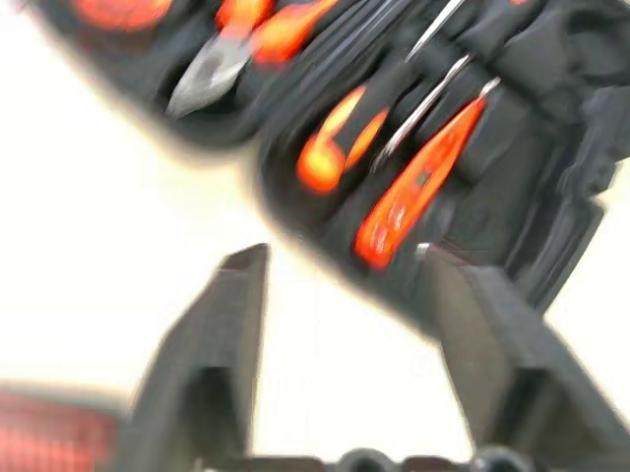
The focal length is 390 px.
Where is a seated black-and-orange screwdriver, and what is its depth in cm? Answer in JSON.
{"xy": [401, 206], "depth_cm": 16.9}
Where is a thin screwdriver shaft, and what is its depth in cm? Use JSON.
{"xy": [429, 100], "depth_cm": 19.2}
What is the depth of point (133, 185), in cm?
15.9
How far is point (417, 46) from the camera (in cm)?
19.8
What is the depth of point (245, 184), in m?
0.163
